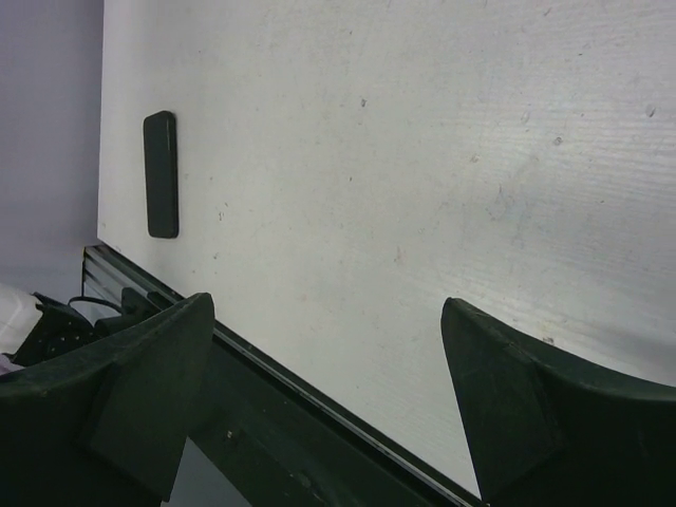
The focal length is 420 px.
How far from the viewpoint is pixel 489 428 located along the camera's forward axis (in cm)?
10.5

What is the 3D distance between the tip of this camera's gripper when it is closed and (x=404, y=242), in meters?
0.131

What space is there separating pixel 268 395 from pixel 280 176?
0.196m

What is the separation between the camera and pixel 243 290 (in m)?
0.398

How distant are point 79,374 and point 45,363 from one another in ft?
0.048

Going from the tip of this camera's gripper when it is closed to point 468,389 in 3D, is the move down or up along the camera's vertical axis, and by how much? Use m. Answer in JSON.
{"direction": "down", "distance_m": 0.021}

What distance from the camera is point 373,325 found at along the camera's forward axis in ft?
0.953

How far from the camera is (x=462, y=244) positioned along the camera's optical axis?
0.794ft

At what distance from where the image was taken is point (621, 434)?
58 mm

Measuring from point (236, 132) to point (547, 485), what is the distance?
0.376 m

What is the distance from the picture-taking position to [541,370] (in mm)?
82

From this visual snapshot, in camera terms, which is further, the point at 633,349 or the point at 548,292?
the point at 548,292

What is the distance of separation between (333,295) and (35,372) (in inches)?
9.66

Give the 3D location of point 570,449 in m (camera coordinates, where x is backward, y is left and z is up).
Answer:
(-0.070, -0.040, -0.034)

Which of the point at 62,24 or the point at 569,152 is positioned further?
the point at 62,24

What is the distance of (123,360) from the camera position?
85mm

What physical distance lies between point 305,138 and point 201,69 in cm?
18.5

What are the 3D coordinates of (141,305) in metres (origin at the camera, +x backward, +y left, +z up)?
(-0.541, 0.255, -0.070)

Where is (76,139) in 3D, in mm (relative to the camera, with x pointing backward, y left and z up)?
(-660, 416, 180)

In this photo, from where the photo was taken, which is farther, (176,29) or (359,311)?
(176,29)

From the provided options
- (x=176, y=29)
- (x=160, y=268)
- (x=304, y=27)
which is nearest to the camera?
(x=304, y=27)

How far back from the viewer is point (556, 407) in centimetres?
7.5

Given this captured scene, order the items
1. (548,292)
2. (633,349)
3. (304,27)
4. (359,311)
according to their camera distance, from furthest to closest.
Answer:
1. (304,27)
2. (359,311)
3. (548,292)
4. (633,349)

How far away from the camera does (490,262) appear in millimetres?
231

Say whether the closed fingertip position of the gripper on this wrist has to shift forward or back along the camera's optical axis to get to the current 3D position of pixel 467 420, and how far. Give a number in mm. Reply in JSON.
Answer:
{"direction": "back", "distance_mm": 28}

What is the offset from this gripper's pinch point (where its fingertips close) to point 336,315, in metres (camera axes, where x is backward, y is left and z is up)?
(-0.165, -0.003, -0.029)

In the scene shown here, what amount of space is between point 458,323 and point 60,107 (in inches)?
28.65
